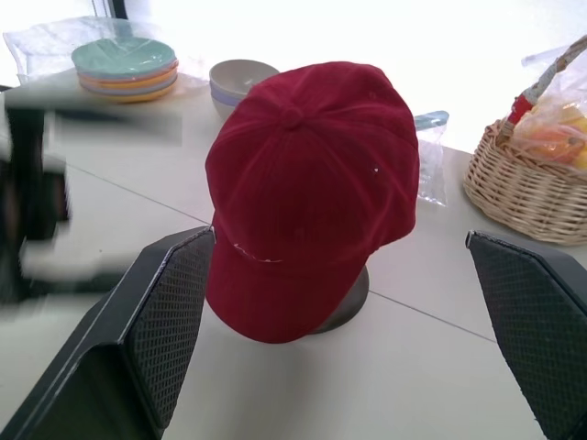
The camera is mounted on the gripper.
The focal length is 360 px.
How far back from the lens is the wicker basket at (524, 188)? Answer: The wicker basket at (524, 188) sits about 17.1 in away.
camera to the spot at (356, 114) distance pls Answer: Close to 6.8 in.
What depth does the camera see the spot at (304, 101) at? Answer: About 7.1 in from the camera.
